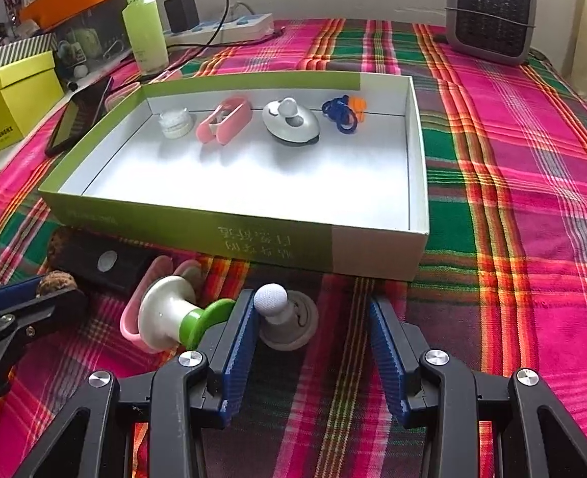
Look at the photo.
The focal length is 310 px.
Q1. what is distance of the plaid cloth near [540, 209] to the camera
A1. 15.0 cm

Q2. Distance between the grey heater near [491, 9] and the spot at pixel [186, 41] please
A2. 44.4 cm

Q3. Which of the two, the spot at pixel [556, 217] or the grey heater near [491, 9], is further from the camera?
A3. the grey heater near [491, 9]

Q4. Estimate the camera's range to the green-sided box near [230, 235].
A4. 13.9 cm

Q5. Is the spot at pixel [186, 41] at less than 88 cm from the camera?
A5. yes

